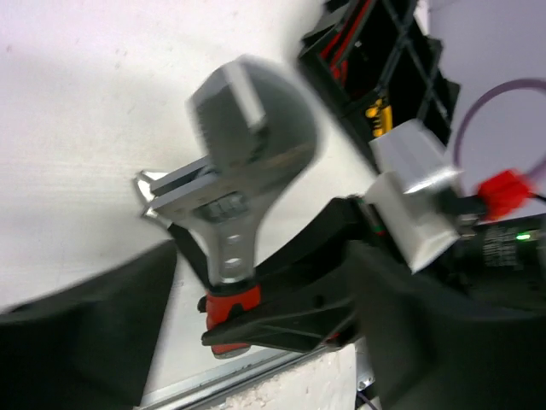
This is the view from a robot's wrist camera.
Q: Which is at less depth: the point at (x=357, y=43) or the point at (x=485, y=112)?
(A) the point at (x=357, y=43)
(B) the point at (x=485, y=112)
A: A
Q: i need the depth for the point at (x=519, y=196)
(A) 300 millimeters
(B) 145 millimeters
(C) 209 millimeters
(D) 431 millimeters
A: B
Q: Which is farther from the spot the photo was taken from, the point at (x=318, y=104) or the point at (x=488, y=395)?
(A) the point at (x=488, y=395)
(B) the point at (x=318, y=104)
A: B
Q: distance from camera to the point at (x=232, y=262)?
(A) 78 millimeters
(B) 183 millimeters
(C) 120 millimeters
(D) 51 millimeters
A: B
Q: What's the depth to the point at (x=317, y=53)?
(A) 458 millimeters
(B) 806 millimeters
A: A
Q: I'm wondering how far the point at (x=485, y=112) is from the point at (x=232, y=262).
(A) 532 millimeters
(B) 816 millimeters
(C) 1252 millimeters
A: B
Q: how far between the point at (x=488, y=395) and the point at (x=318, y=104)
(A) 1031 millimeters
(B) 514 millimeters
A: B
